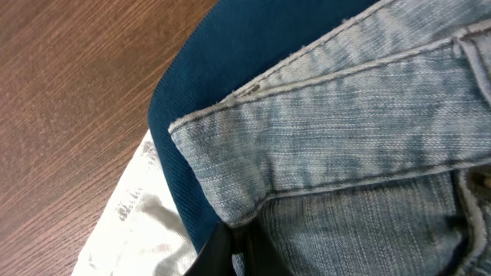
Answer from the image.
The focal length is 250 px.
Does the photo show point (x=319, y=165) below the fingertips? No
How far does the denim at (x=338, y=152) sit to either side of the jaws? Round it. Right by 4 centimeters
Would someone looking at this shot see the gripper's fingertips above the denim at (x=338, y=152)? No
